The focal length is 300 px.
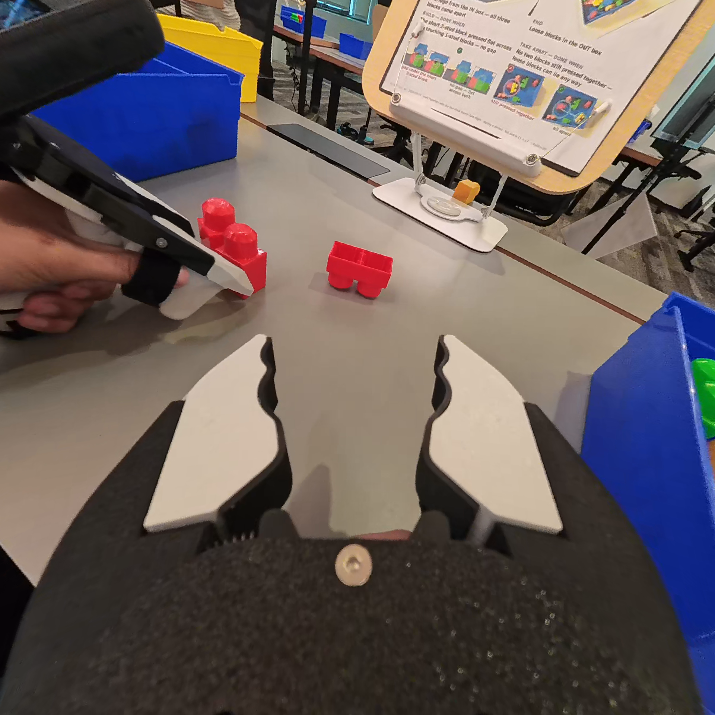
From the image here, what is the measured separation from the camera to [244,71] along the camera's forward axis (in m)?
0.63

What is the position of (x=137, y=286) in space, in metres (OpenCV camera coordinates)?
(-0.140, -0.045, 0.191)

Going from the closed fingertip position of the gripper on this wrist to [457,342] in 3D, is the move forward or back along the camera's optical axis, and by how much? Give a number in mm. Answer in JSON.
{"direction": "back", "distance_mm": 27}

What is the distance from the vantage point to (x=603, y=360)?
35.5 centimetres

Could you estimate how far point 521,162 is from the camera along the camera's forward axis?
35.6 centimetres

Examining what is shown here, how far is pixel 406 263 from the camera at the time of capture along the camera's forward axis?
0.39m

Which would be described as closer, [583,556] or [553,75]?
[583,556]

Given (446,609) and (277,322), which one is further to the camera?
(277,322)

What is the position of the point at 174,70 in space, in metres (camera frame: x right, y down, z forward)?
(-0.266, -0.418, 0.437)

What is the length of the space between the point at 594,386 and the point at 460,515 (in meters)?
0.33

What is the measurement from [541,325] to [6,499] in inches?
18.69

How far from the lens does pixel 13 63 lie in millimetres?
123

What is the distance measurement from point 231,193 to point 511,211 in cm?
171.7

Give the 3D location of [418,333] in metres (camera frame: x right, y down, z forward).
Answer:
(0.063, -0.025, 0.309)

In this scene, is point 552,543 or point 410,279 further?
point 410,279

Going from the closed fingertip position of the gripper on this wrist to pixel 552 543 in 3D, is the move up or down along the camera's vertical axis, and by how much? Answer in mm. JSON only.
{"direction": "down", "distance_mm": 44}

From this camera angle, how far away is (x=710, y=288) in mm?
2872

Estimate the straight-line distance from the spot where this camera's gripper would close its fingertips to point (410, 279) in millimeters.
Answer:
253

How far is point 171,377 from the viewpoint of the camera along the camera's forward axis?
0.698ft

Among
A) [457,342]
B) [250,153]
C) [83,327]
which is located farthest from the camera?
[250,153]

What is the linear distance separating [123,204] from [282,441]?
171 mm

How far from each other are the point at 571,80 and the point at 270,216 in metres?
0.38

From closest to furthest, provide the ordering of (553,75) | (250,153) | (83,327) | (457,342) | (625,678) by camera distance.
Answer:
(625,678) → (457,342) → (83,327) → (553,75) → (250,153)

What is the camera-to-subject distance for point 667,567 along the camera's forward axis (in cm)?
12.5

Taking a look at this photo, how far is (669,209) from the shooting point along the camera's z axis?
4819mm

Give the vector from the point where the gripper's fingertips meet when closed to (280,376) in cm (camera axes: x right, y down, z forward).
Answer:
(-5.9, 2.4, 9.1)

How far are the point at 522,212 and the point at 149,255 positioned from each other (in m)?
1.96
